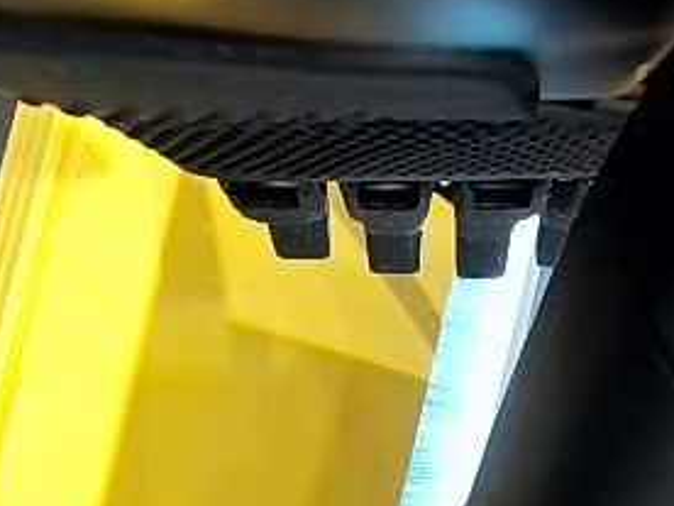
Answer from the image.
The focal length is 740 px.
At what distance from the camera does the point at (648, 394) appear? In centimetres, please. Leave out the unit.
5.7
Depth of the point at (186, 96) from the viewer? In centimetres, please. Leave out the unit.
7.2
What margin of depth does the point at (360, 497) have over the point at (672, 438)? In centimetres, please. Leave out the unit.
63.1
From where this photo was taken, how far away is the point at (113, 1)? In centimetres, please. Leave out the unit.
6.1
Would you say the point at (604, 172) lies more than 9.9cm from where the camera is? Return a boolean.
false
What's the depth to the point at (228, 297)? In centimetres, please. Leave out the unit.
56.3
